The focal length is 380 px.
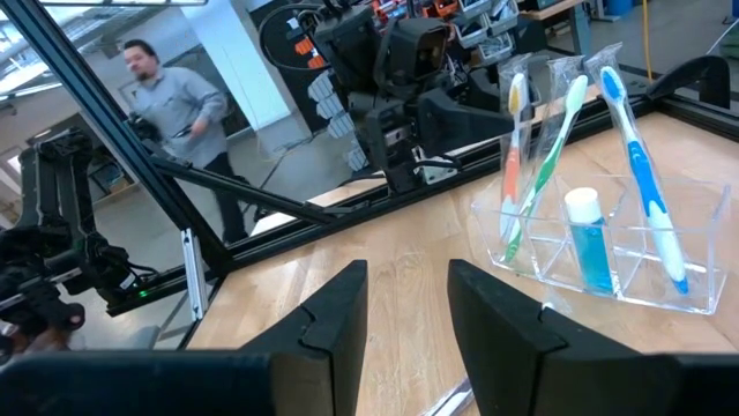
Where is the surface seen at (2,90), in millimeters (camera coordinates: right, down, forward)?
(-3670, -1192, 3692)

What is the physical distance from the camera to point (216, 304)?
59.7 centimetres

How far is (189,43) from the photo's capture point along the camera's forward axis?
4309mm

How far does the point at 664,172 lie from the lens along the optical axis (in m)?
0.403

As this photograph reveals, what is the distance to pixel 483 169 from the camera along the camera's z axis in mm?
562

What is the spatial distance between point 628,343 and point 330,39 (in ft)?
1.214

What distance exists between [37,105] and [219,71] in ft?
6.077

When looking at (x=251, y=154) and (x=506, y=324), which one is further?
(x=251, y=154)

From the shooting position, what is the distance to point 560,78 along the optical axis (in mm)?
318

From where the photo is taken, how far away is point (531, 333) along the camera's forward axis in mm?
63

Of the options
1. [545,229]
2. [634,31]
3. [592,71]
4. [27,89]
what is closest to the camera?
[592,71]

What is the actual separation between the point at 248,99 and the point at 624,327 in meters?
4.937

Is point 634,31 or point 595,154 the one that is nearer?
point 595,154

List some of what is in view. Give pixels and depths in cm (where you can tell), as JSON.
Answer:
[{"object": "person", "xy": [173, 104]}, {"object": "teal tube", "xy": [589, 249], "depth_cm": 29.6}]

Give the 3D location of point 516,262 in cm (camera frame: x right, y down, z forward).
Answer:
(15.2, 5.5, 38.9)

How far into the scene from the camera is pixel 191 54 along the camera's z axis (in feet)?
14.280

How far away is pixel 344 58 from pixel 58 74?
0.427 metres

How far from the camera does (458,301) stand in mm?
95
